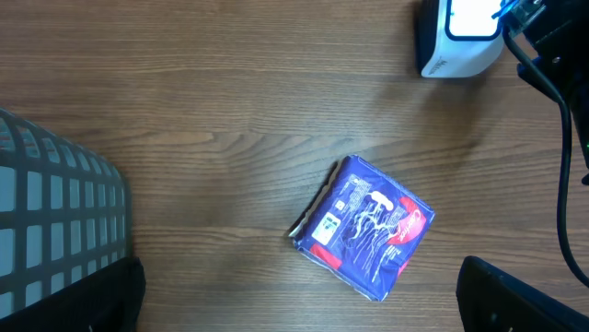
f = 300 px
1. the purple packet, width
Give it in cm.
12.4
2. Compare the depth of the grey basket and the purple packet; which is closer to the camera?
grey basket
